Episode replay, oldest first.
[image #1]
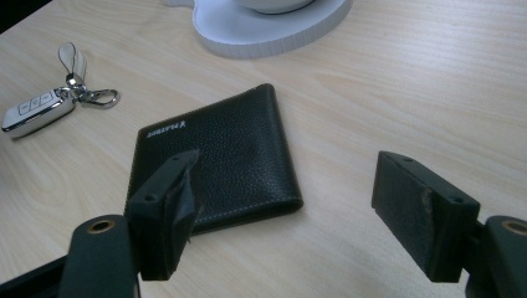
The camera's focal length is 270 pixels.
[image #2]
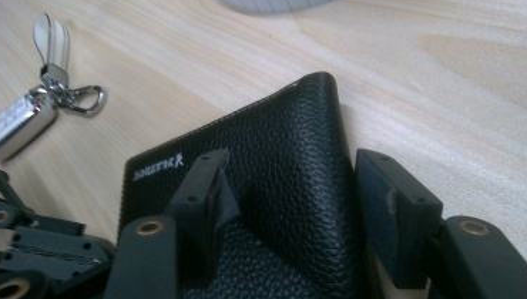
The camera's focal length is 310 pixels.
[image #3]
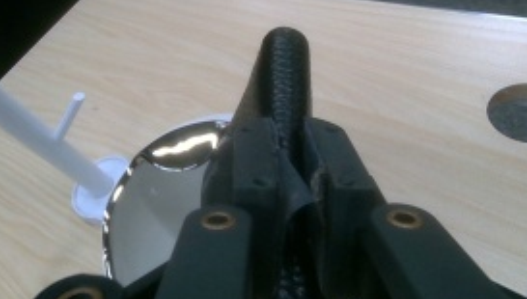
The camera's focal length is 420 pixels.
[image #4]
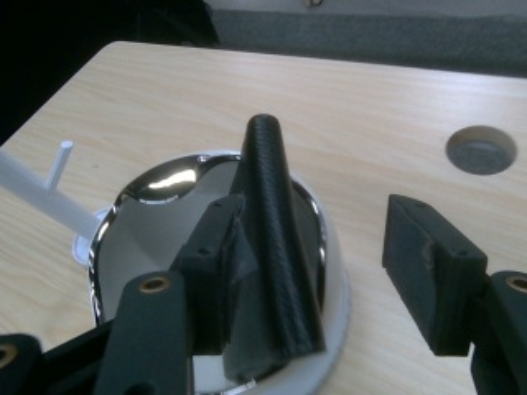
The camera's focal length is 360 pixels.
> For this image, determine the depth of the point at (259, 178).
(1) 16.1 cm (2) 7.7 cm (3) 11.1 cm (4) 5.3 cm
(3)
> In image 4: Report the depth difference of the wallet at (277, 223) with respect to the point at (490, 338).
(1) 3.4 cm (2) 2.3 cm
(1)
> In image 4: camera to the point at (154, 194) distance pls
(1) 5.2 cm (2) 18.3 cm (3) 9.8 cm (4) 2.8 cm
(2)
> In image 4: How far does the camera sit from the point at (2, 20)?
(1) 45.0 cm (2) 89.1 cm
(2)
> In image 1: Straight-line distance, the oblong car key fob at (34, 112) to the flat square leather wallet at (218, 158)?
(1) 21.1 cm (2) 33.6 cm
(1)
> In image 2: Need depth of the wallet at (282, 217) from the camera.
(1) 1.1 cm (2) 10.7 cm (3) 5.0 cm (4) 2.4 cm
(2)
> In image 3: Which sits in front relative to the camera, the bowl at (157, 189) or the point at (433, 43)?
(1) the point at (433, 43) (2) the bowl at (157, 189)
(2)
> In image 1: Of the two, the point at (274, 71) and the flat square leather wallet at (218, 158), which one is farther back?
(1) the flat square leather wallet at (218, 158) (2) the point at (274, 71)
(2)
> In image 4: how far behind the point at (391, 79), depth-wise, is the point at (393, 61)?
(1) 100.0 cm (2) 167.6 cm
(1)
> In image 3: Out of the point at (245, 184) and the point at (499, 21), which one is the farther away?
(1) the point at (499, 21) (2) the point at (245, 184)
(1)
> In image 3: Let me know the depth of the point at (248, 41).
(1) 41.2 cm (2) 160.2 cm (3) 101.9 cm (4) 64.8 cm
(1)
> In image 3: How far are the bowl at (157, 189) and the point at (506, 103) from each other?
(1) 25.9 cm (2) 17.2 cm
(1)
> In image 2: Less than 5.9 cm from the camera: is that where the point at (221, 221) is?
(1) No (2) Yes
(1)
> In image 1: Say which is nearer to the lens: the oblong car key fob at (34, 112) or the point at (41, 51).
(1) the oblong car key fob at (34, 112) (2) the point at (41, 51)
(1)
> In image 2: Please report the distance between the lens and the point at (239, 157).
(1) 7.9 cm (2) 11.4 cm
(2)
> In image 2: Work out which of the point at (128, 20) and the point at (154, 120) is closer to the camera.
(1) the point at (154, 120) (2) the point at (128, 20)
(1)
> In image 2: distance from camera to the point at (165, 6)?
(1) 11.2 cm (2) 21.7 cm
(2)
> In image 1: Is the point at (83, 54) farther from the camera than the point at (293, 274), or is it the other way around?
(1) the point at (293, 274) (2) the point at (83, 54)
(2)
